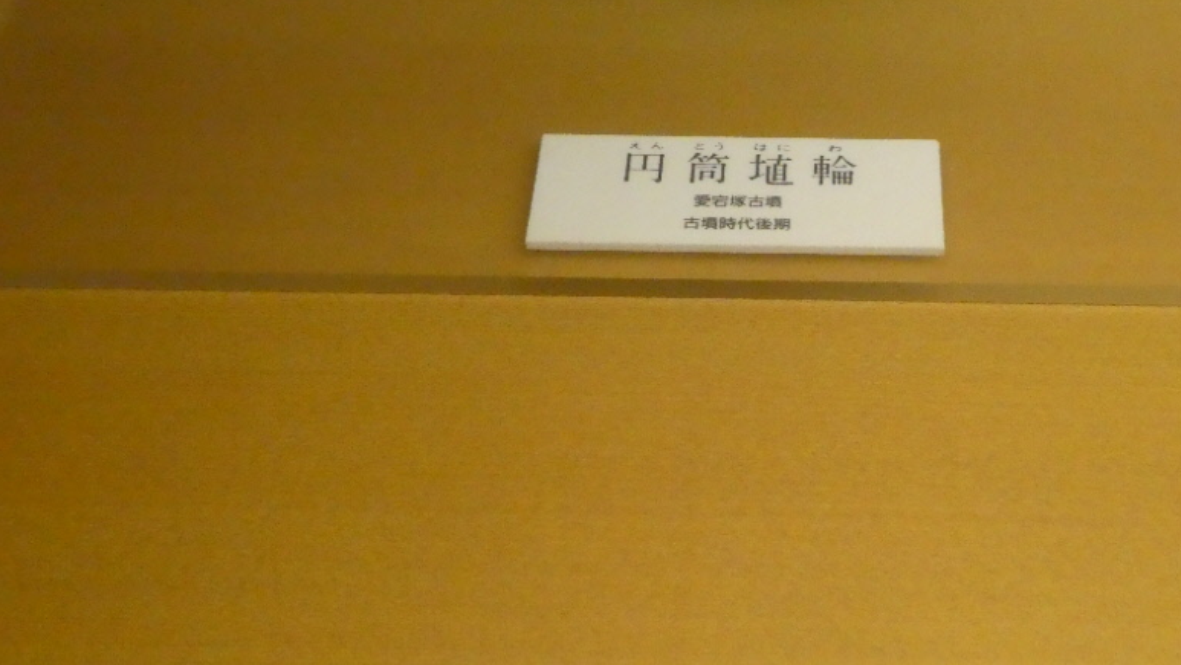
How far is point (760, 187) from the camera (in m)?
0.58
